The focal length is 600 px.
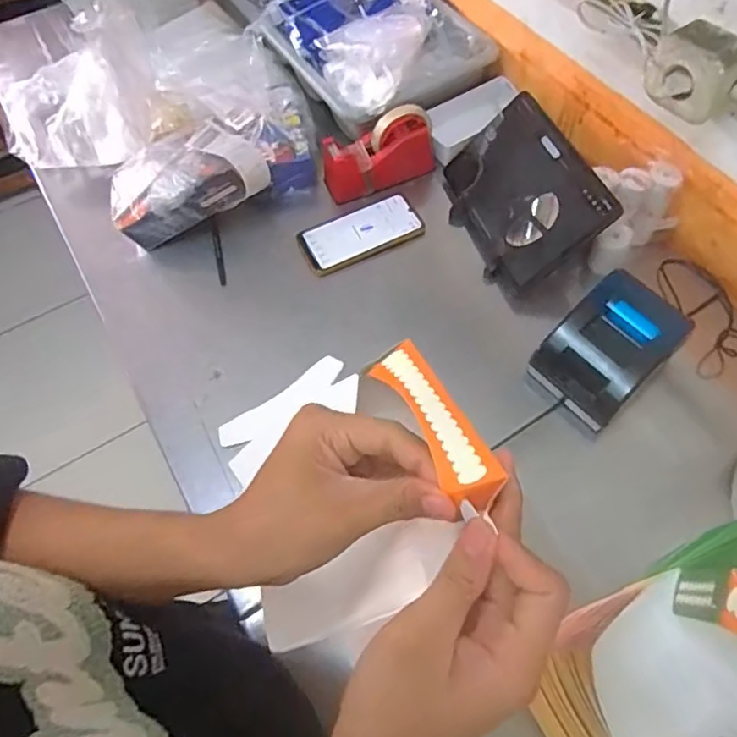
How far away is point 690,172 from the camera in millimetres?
697

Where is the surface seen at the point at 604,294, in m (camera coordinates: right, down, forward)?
(0.271, -0.088, 0.668)

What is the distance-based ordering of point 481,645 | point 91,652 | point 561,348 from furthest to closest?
point 561,348 > point 91,652 > point 481,645

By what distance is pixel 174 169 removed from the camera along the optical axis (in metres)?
0.797

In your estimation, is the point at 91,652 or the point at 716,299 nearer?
the point at 91,652

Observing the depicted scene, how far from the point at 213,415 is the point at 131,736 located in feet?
1.468

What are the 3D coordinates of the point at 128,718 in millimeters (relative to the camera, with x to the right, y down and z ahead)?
(-114, 165, 316)

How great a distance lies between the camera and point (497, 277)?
0.790 m

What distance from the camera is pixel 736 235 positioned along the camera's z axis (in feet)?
2.297

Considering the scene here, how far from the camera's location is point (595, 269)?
773mm

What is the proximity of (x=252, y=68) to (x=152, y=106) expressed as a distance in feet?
0.501

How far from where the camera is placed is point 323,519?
32.5 cm

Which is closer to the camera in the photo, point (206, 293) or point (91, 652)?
point (91, 652)

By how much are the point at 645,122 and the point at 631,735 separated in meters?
0.674

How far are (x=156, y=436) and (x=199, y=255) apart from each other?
274mm

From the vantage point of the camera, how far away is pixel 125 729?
30.8cm

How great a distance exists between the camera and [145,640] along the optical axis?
0.363m

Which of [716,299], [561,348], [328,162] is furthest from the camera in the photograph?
[328,162]

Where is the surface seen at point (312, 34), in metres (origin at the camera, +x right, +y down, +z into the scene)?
(-0.088, -0.543, 0.931)

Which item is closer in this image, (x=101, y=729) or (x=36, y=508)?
(x=101, y=729)

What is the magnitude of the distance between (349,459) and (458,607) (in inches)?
3.62

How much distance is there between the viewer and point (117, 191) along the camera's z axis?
84.9 cm

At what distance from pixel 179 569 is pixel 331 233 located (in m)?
0.585
